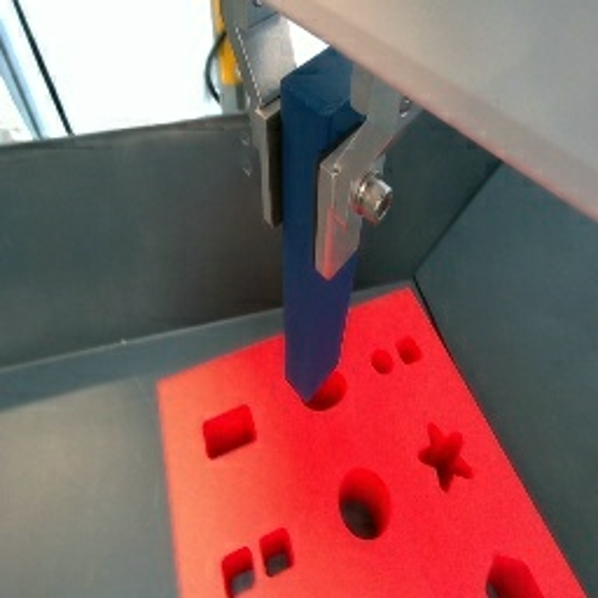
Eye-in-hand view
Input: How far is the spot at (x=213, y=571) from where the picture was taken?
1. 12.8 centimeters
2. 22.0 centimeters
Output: 2
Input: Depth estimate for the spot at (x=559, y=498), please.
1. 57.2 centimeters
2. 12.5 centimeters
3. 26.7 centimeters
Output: 3
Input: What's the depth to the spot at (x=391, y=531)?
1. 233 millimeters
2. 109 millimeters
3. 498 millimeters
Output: 1
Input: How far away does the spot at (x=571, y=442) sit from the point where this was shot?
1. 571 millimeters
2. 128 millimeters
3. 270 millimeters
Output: 3
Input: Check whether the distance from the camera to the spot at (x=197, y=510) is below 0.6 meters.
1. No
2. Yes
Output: 2
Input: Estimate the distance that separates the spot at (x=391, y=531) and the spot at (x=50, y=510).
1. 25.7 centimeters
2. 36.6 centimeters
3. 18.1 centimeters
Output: 1
